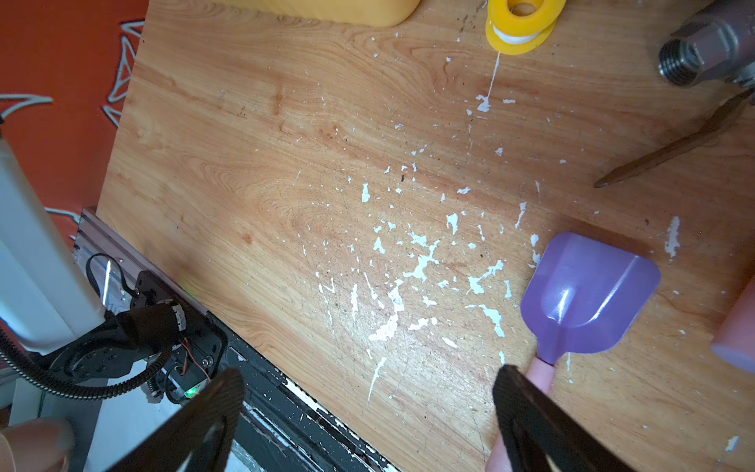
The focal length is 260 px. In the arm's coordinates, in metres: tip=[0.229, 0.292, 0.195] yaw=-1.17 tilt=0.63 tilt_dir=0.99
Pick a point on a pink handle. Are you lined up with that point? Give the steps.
Pink handle: at (541, 372)
Spot straight below the gripper: (439, 294)
Error right in the picture ~ 0.083 m
Error up in the picture ~ -0.053 m
Picture right, in the arm's axes = (cos(yaw), sin(yaw)) = (cos(-1.17), sin(-1.17)) = (0.390, -0.921)
Picture up, in the arm's axes = (-sin(yaw), cos(yaw)) = (0.921, 0.390)
Move = error right * picture right + error up * picture up = 0.083 * (0.390, -0.921) + (-0.053) * (0.921, 0.390) = (-0.016, -0.097) m
Target = tip + move = (0.229, 0.292) + (-0.016, -0.097) = (0.213, 0.195) m
Length of the move = sqrt((-0.016)**2 + (-0.097)**2) = 0.098 m
Lined up (within 0.02 m)? 0.098 >= 0.02, so no
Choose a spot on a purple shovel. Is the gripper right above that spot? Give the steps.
Purple shovel: at (593, 284)
Spot straight below the gripper: (439, 294)
Error right in the picture ~ 0.121 m
Error up in the picture ~ 0.017 m
Picture right, in the arm's axes = (cos(yaw), sin(yaw)) = (cos(-1.17), sin(-1.17)) = (0.390, -0.921)
Picture up, in the arm's axes = (-sin(yaw), cos(yaw)) = (0.921, 0.390)
Move = error right * picture right + error up * picture up = 0.121 * (0.390, -0.921) + 0.017 * (0.921, 0.390) = (0.063, -0.105) m
Target = tip + move = (0.229, 0.292) + (0.063, -0.105) = (0.292, 0.187) m
Length of the move = sqrt(0.063**2 + (-0.105)**2) = 0.122 m
Lined up (within 0.02 m)? 0.122 >= 0.02, so no
